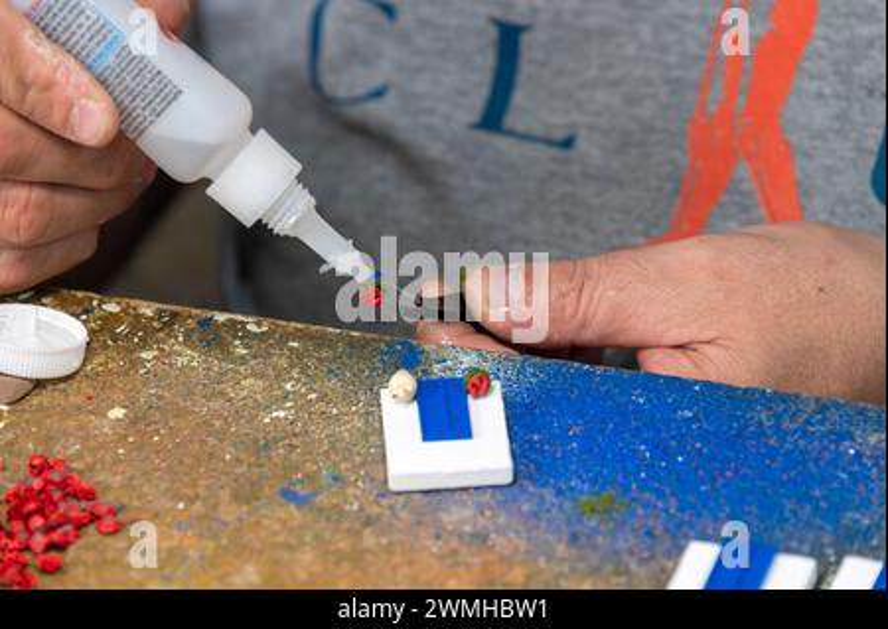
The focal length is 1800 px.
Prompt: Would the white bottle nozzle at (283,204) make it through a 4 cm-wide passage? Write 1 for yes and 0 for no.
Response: 1

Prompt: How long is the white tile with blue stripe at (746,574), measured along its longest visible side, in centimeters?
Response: Probably 3.1 cm.

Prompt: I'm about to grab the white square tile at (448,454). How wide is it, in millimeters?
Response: Approximately 29 mm.

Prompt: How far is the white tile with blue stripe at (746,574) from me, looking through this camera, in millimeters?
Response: Looks like 404 mm.

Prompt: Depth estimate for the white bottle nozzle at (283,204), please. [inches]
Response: I'd estimate 17.7 in.

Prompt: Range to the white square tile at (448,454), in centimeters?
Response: 42.6 cm.

